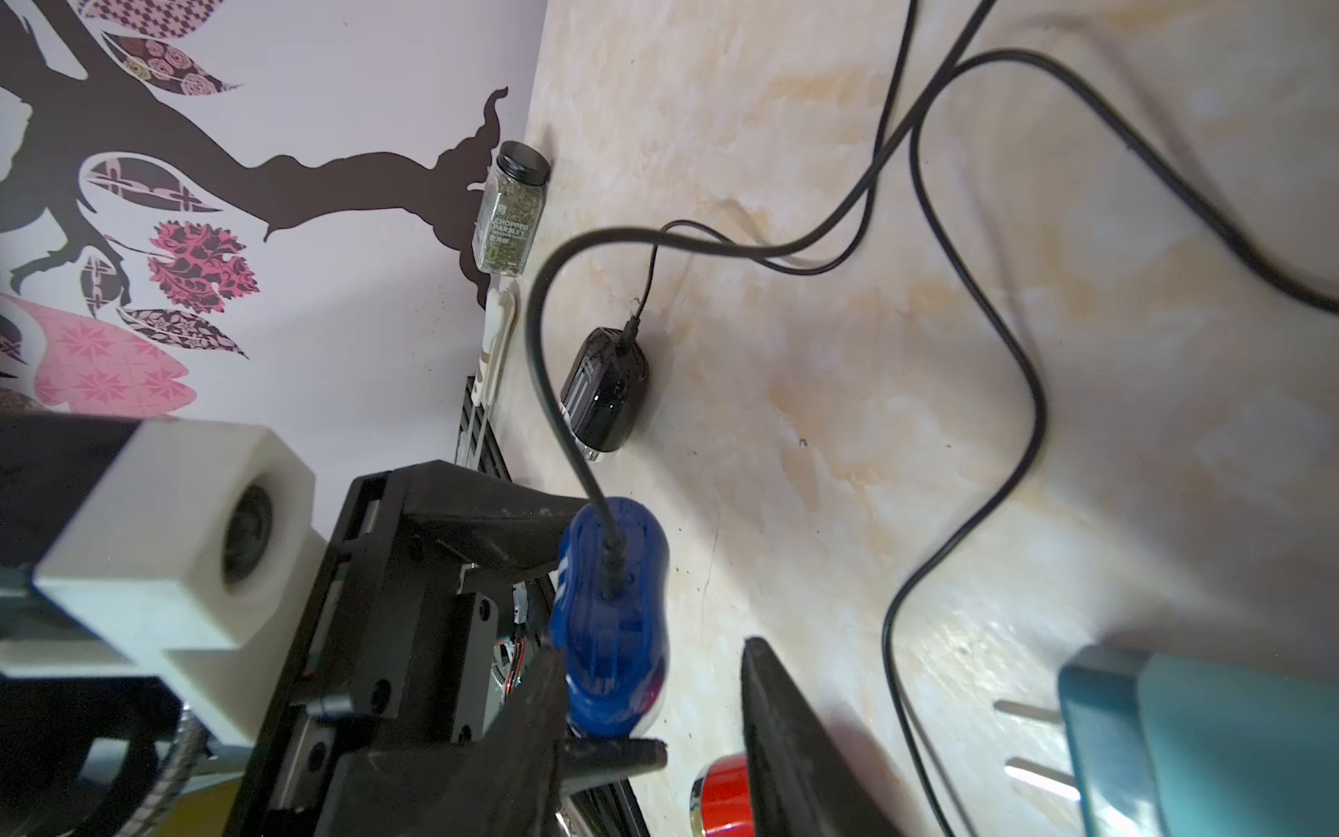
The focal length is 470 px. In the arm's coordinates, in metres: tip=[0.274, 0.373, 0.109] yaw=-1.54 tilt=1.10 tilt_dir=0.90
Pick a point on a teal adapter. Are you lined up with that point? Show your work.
Teal adapter: pixel (1196, 738)
Spot straight below the gripper: (909, 603)
Gap right in the image ~ 0.063 m
Gap up in the image ~ -0.006 m
Image right, in the arm's axes = (cos(yaw), sin(yaw)) = (cos(-1.54), sin(-1.54)) = (0.031, -1.000)
Image up, in the arm's axes = (-sin(yaw), cos(yaw)) = (1.000, 0.031)
Move = gap right * image right + gap up * image up = 0.063 * (0.031, -1.000) + (-0.006) * (1.000, 0.031) = (-0.004, -0.063) m
New position = tip + move = (0.274, 0.373) + (-0.004, -0.063) = (0.270, 0.310) m
Length of the move = sqrt((-0.004)**2 + (-0.063)**2) = 0.063 m
Lined up (within 0.02 m)? 0.063 >= 0.02, so no
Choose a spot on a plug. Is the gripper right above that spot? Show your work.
Plug: pixel (613, 565)
Spot straight below the gripper: (909, 603)
Gap right in the image ~ -0.024 m
Gap up in the image ~ 0.016 m
Image right, in the arm's axes = (cos(yaw), sin(yaw)) = (cos(-1.54), sin(-1.54)) = (0.031, -1.000)
Image up, in the arm's axes = (-sin(yaw), cos(yaw)) = (1.000, 0.031)
Move = gap right * image right + gap up * image up = -0.024 * (0.031, -1.000) + 0.016 * (1.000, 0.031) = (0.015, 0.024) m
New position = tip + move = (0.274, 0.373) + (0.015, 0.024) = (0.289, 0.397) m
Length of the move = sqrt(0.015**2 + 0.024**2) = 0.028 m
Lined up (within 0.02 m)? 0.028 >= 0.02, so no
